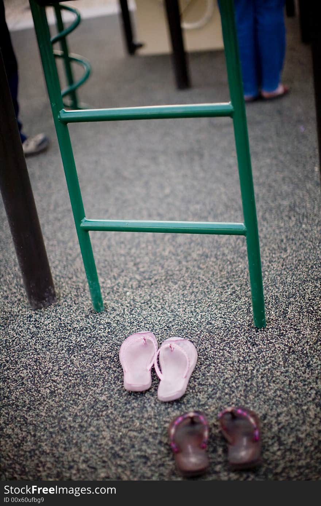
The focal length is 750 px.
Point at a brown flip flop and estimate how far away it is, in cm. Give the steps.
Location: (189, 443)
Edge pixels: (188, 412), (192, 475)
Apparent size = √((192 − 188)² + (475 − 412)²) = 63 px
Actual size ≈ 14.0 cm
Depth = focal length × actual size / apparent size = 750 × 14.0 / 63 = 166.7 cm
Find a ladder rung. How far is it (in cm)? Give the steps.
Location: (148, 113)
Edge pixels: (58, 117), (233, 108)
Apparent size = √((233 − 58)² + (117 − 108)²) = 175 px
Actual size ≈ 41.1 cm
Depth = focal length × actual size / apparent size = 750 × 41.1 / 175 = 176.1 cm
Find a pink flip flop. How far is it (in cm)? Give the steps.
Location: (175, 367)
Edge pixels: (167, 400), (181, 337)
Apparent size = √((181 − 167)² + (400 − 337)²) = 65 px
Actual size ≈ 16.0 cm
Depth = focal length × actual size / apparent size = 750 × 16.0 / 65 = 184.6 cm
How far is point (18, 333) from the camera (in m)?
2.091
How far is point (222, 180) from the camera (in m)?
2.801
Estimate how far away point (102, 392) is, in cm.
186.2
